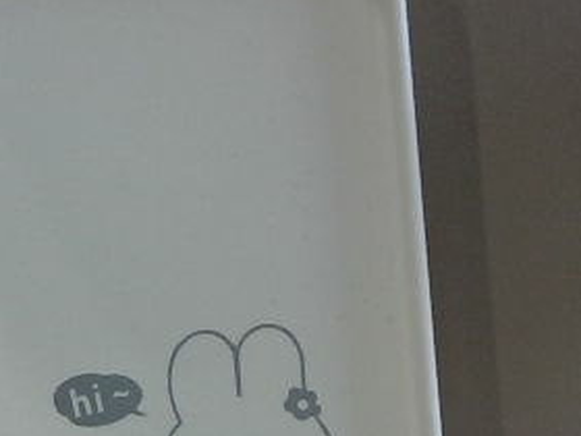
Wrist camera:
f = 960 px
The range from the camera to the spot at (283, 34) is 285 mm.
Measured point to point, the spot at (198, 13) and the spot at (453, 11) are 76 mm apart.
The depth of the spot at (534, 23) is 273 mm.
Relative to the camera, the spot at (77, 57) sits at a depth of 297 mm.
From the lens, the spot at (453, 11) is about 277 mm away.
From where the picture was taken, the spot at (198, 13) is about 290 mm away.
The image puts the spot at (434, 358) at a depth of 271 mm.
